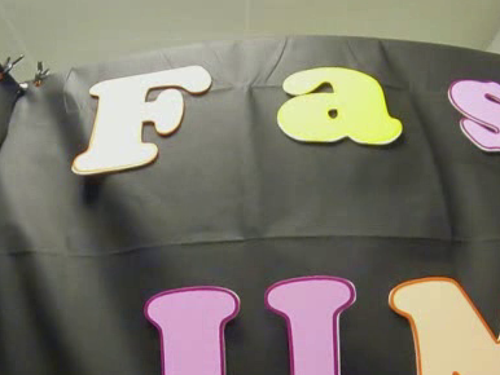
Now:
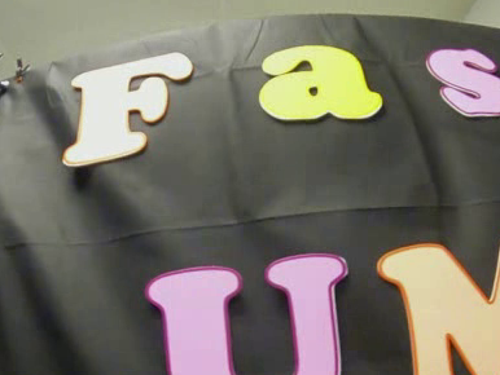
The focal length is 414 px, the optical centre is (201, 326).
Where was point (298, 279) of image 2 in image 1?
[300, 306]
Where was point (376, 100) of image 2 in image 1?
[395, 126]
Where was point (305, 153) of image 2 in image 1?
[319, 175]
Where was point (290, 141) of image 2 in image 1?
[305, 162]
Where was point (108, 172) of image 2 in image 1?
[117, 183]
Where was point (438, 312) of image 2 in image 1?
[446, 349]
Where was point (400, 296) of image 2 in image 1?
[410, 331]
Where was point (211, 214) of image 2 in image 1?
[218, 230]
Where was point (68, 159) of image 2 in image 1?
[77, 167]
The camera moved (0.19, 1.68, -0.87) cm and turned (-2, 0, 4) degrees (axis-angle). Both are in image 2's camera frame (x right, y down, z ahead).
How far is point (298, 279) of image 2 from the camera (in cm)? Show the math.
Same point in image 1: (300, 306)
Lens distortion: too large to triangulate
Depth ≈ 63.1 cm
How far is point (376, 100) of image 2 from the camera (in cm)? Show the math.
Same point in image 1: (395, 126)
Lens distortion: too large to triangulate
Depth ≈ 66.4 cm
